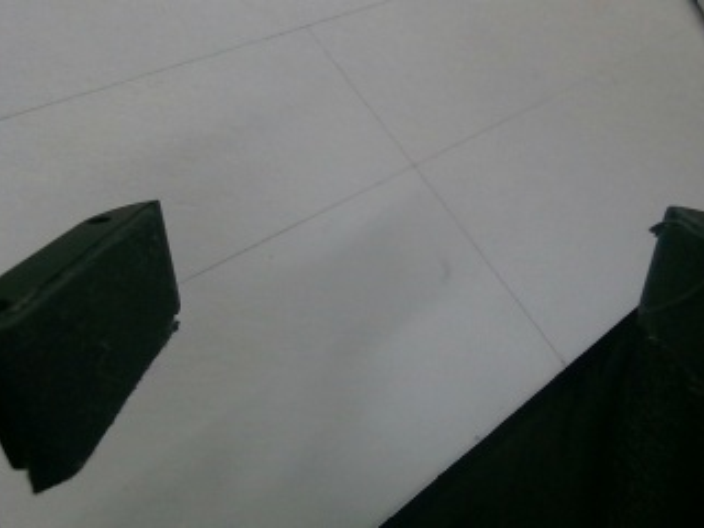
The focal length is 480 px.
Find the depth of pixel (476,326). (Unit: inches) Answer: approximately 7.5 inches
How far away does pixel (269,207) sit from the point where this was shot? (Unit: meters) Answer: approximately 0.195 meters
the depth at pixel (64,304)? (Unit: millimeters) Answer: approximately 64 millimeters
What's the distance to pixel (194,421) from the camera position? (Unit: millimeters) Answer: approximately 158 millimeters
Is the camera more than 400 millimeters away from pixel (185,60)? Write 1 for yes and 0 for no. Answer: 0
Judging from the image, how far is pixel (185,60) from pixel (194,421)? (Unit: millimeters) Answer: approximately 155 millimeters
